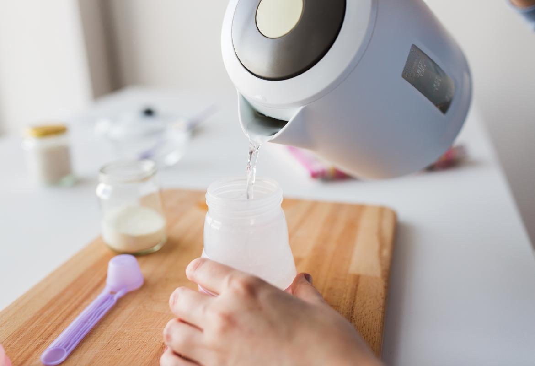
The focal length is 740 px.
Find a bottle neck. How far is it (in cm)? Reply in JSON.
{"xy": [238, 201], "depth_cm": 56.5}
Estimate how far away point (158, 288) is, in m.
0.641
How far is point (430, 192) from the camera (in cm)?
83.6
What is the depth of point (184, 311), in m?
0.533
